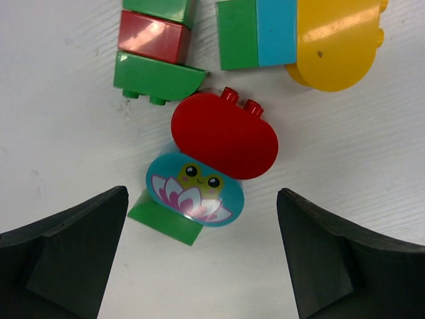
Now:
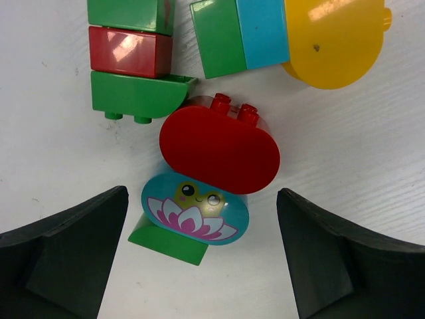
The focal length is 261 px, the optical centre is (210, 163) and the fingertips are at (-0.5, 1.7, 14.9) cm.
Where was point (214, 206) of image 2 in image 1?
[214, 188]
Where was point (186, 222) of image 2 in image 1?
[185, 202]
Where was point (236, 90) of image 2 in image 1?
[243, 86]
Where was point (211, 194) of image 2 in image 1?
[213, 177]
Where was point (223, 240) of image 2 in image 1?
[218, 222]
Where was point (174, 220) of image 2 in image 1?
[174, 199]
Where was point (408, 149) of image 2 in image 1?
[388, 156]
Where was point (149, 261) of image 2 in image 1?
[139, 243]
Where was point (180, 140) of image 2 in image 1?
[191, 123]
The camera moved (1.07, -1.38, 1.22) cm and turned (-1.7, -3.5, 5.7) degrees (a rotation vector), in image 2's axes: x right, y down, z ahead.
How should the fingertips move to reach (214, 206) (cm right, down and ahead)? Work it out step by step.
In image 1: (214, 188)
Lens distortion: small
With the camera's turn undone = (214, 188) rotated by (1.7, 3.5, -5.7) degrees = (232, 179)
Disparity in y = 179 - 206 = -27 px
Pixels from centre = 179 - 163 = 16 px
Depth = (focal length × move down - pixels from centre × move ahead) / disparity = (261 × (-1.38) - 16 × 1.22) / (-27) = (-360.18 - 19.52) / (-27) = -379.7 / (-27) = 14.1 cm
Right of the camera = (x - centre x) × depth / focal length = (214 - 210) × 14.1 / 261 = 0.2 cm
Down from the camera = (y - centre y) × depth / focal length = (206 - 163) × 14.1 / 261 = 2.3 cm
Offset = (right, down, depth) - fingertips = (0.2, 2.3, 14.1) - (-0.5, 1.7, 14.9) = (0.7, 0.6, -0.8) cm
Between the fingers? yes
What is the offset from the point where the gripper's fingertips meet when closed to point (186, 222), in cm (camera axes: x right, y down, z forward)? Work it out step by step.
In image 1: (185, 202)
Lens distortion: small
With the camera's turn undone = (185, 202) rotated by (1.7, 3.5, -5.7) degrees = (205, 195)
Disparity in y = 195 - 222 = -27 px
Pixels from centre = 195 - 163 = 32 px
Depth = (focal length × move down - pixels from centre × move ahead) / disparity = (261 × (-1.38) - 32 × 1.22) / (-27) = (-360.18 - 39.04) / (-27) = -399.22 / (-27) = 14.8 cm
Right of the camera = (x - centre x) × depth / focal length = (186 - 210) × 14.8 / 261 = -1.4 cm
Down from the camera = (y - centre y) × depth / focal length = (222 - 163) × 14.8 / 261 = 3.3 cm
Offset = (right, down, depth) - fingertips = (-1.4, 3.3, 14.8) - (-0.5, 1.7, 14.9) = (-0.9, 1.6, -0.1) cm
Between the fingers? yes
